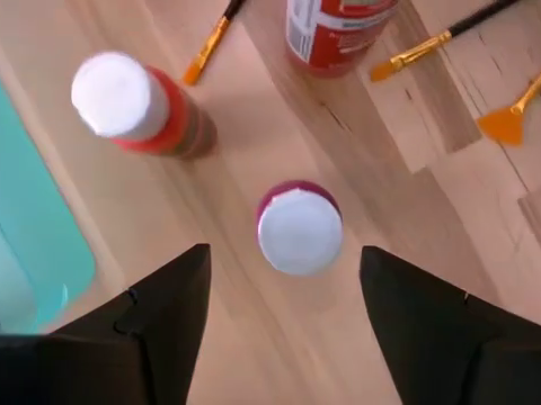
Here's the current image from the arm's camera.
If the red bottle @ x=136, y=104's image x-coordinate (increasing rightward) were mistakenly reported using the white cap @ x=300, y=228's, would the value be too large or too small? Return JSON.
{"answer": "too large"}
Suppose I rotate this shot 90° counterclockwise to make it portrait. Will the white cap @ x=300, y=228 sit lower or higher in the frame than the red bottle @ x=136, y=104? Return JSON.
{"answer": "higher"}
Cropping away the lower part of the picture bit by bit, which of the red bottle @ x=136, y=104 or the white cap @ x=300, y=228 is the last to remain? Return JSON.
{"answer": "the red bottle"}
